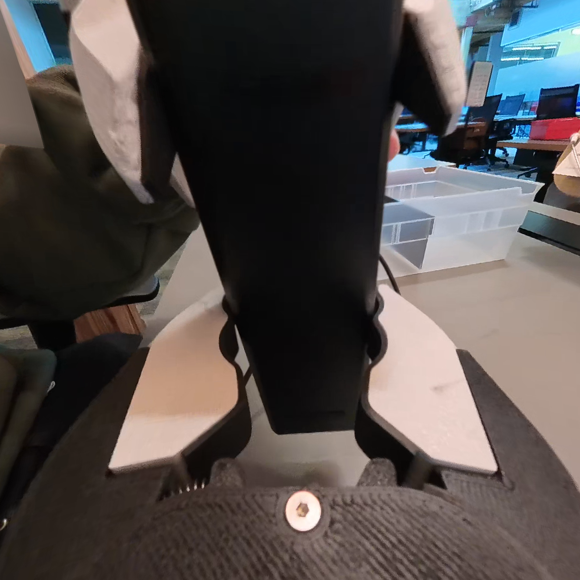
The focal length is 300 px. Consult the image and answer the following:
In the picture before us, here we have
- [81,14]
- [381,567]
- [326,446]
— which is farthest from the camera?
[326,446]

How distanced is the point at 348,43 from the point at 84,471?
98mm

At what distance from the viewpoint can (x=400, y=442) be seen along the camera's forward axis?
0.062 metres

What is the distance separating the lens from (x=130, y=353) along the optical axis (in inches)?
14.06

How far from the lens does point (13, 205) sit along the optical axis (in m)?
0.191

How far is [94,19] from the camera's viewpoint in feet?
0.249

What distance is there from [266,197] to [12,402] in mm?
303

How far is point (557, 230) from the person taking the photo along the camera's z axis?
1.599ft

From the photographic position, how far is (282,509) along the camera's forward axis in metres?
0.048

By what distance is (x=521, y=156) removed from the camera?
6.303ft

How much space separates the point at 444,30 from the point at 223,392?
0.095 meters

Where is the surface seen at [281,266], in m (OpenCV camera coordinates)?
(-0.002, -0.006, 0.090)

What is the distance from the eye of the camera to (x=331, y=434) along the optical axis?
199 mm

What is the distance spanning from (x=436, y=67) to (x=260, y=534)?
9.3 centimetres

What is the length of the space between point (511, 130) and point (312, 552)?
6547 millimetres

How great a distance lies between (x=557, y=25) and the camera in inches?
187.75

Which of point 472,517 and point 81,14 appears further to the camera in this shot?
point 81,14

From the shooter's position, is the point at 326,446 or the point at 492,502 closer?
the point at 492,502

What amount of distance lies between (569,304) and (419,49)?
37.3cm

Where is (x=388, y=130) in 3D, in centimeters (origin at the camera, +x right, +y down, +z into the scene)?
(2.3, -3.6, 6.9)

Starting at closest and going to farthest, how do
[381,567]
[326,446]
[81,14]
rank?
[381,567] → [81,14] → [326,446]

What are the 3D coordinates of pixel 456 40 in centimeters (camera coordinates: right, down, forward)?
(3.6, -5.3, 6.5)

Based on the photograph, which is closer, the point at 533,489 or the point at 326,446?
the point at 533,489
